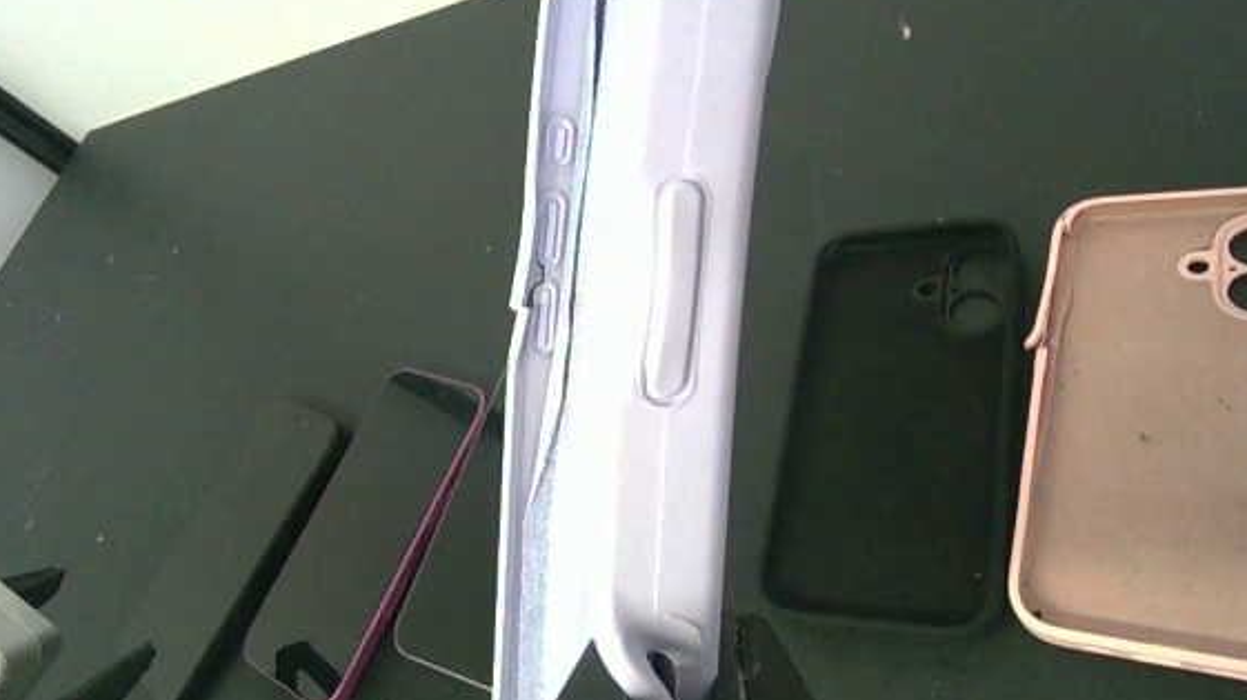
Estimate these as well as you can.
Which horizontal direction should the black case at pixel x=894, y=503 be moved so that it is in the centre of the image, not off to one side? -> Left.
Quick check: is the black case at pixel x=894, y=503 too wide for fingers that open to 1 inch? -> Yes.
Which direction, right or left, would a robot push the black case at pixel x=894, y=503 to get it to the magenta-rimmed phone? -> Left.
